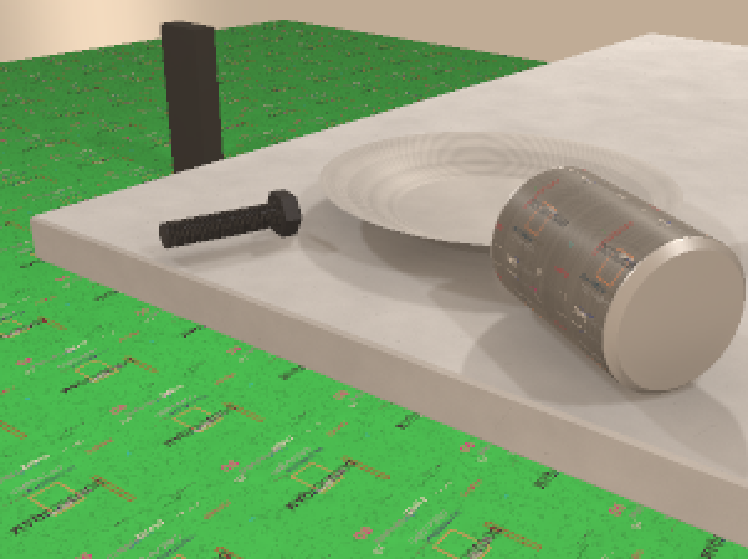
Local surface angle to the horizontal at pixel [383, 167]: 25 degrees
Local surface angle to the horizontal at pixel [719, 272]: 89 degrees
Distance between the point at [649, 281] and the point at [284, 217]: 256 millimeters
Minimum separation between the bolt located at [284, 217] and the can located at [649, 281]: 143 millimeters
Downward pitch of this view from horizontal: 24 degrees
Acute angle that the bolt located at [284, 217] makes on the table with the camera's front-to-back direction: 58 degrees
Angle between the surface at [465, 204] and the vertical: 90 degrees
